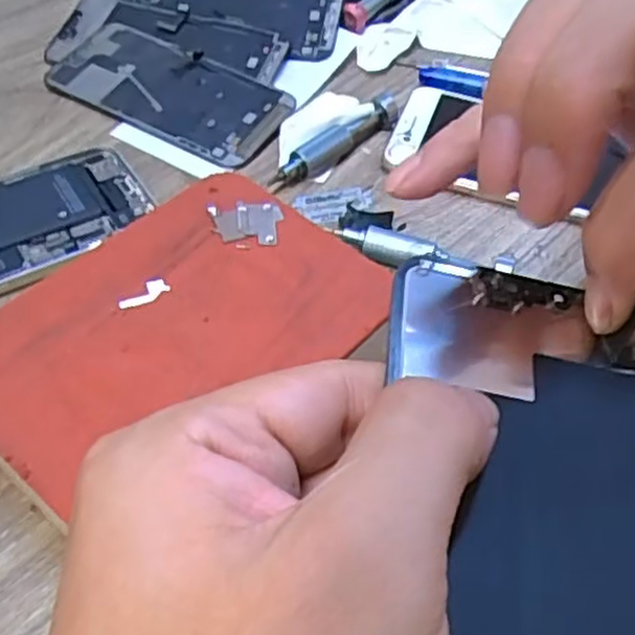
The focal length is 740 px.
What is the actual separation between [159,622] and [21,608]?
0.179 m

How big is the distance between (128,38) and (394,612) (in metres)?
0.444

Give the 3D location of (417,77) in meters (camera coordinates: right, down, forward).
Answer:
(0.062, -0.148, 0.470)

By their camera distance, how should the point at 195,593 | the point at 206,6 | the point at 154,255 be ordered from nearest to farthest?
the point at 195,593 → the point at 154,255 → the point at 206,6

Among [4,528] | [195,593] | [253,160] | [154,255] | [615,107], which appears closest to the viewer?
[195,593]

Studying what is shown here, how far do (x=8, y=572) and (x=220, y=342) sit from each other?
0.115 metres

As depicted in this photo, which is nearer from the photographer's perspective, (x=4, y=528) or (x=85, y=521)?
(x=85, y=521)

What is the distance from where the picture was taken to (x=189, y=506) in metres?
0.125

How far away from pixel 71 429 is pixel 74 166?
188 millimetres

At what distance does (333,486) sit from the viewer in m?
0.118

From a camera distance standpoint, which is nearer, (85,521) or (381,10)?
(85,521)

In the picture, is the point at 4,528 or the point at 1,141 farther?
the point at 1,141

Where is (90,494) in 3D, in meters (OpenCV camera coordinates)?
(-0.041, 0.032, 0.132)

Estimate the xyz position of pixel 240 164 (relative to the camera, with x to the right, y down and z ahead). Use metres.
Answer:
(-0.042, -0.083, 0.412)

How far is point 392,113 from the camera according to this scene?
0.433 metres

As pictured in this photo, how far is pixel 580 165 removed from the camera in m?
0.146

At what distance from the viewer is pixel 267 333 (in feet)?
0.960

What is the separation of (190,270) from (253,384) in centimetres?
16.3

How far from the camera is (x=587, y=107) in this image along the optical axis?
0.141m

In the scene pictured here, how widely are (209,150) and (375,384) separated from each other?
0.279 metres

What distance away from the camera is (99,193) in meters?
0.388

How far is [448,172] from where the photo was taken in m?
0.205

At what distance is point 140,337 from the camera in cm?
28.7
